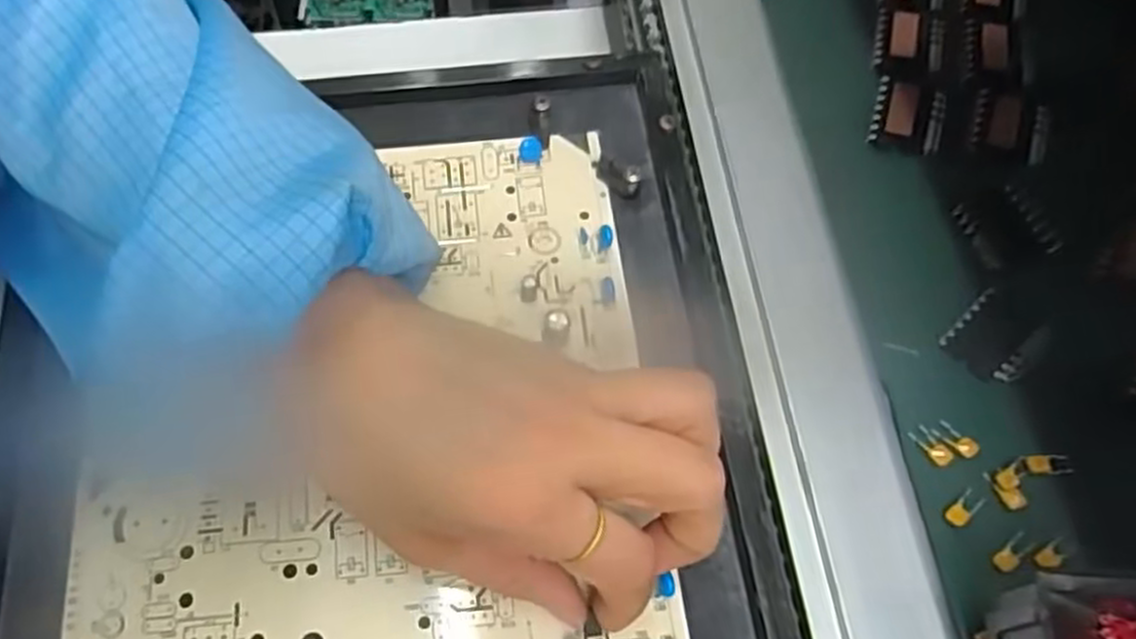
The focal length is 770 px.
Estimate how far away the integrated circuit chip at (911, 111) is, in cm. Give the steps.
Endpoints: (872, 109), (943, 123)
True span ~ 3.0 cm
Apparent span = sqrt((943 - 872)**2 + (123 - 109)**2) = 72 px
Depth = focal length * true span / apparent span = 770 * 3.0 / 72 = 32.1 cm
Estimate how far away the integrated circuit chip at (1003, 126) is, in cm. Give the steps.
Endpoints: (968, 126), (1048, 126)
True span ~ 3.2 cm
Apparent span = 1048 - 968 = 80 px
Depth = focal length * true span / apparent span = 770 * 3.2 / 80 = 30.8 cm
